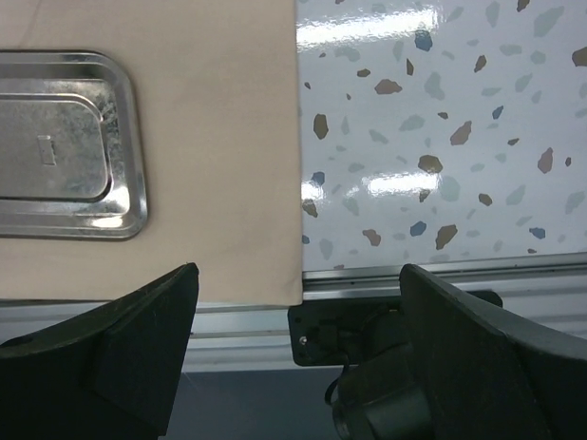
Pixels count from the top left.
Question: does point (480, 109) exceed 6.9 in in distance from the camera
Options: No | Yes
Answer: Yes

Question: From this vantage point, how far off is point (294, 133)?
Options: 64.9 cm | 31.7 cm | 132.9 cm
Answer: 31.7 cm

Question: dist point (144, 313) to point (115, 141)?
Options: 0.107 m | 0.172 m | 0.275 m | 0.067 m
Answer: 0.275 m

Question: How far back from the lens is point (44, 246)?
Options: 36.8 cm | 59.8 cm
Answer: 36.8 cm

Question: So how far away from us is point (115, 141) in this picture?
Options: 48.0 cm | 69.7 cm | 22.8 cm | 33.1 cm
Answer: 33.1 cm

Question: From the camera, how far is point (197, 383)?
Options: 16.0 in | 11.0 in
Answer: 16.0 in

